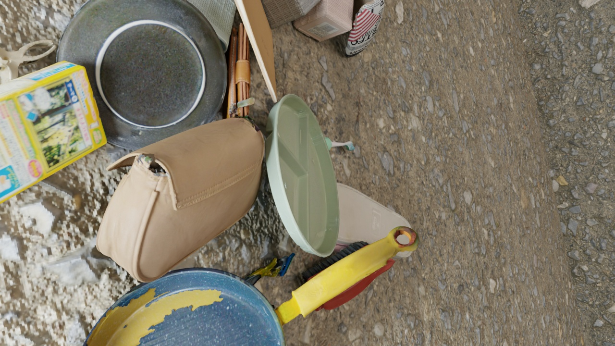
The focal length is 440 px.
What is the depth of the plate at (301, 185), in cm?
61.8
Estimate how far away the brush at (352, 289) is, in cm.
68.8
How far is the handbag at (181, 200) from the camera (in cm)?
48.0
